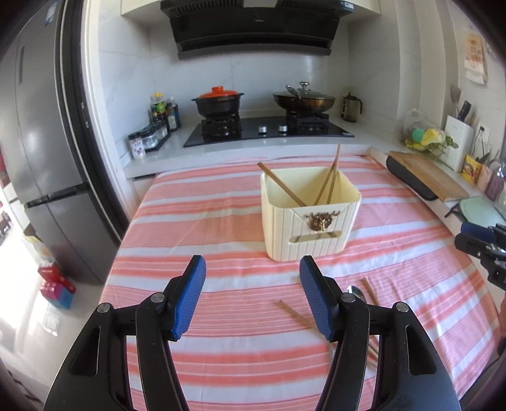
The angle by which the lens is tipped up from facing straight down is 53 degrees.
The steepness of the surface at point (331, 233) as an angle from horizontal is 88 degrees.
